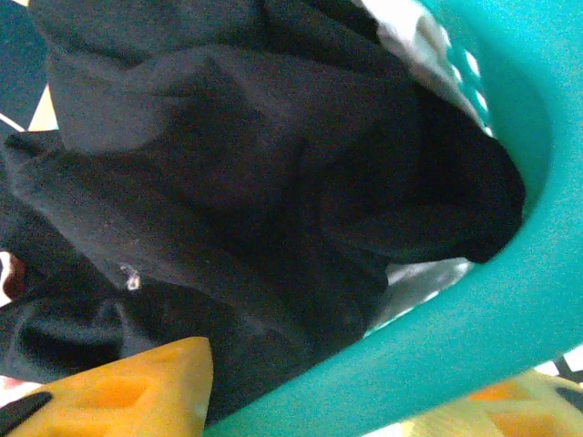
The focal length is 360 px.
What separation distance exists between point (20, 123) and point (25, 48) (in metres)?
0.084

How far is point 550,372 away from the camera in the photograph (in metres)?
0.124

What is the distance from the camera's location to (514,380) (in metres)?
0.065

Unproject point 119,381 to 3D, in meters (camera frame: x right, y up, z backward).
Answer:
(-0.034, -0.031, -0.070)

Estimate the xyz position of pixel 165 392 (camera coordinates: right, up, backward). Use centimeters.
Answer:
(-2.3, -3.1, -6.5)

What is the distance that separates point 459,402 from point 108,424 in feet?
0.186

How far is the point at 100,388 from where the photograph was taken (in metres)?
0.069

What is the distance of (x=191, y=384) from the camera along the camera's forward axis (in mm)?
76

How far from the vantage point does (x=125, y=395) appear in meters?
0.071

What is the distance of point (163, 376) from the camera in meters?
0.069

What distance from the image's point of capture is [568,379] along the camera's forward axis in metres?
0.120

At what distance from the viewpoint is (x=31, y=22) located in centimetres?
26.4

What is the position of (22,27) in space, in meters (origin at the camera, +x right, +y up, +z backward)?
(-0.200, 0.145, -0.266)

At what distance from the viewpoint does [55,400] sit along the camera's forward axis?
62 mm

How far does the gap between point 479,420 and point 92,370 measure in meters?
0.071

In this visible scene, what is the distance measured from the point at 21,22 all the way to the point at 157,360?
1.009ft
